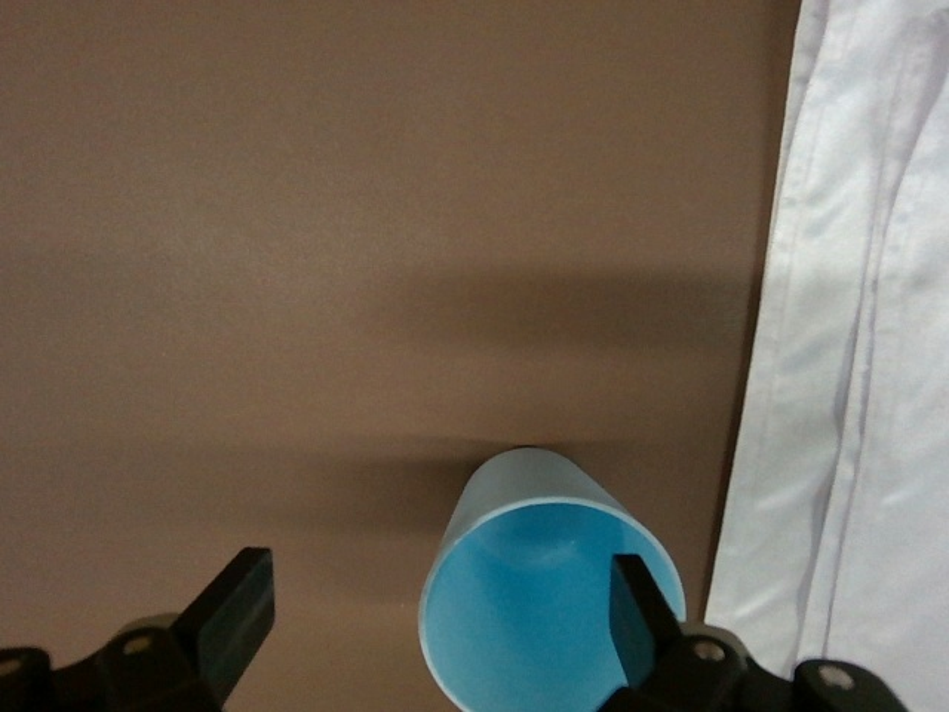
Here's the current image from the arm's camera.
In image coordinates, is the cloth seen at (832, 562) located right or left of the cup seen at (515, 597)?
right
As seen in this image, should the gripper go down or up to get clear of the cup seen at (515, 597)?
up
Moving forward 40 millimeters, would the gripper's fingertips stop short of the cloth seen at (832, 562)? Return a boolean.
true
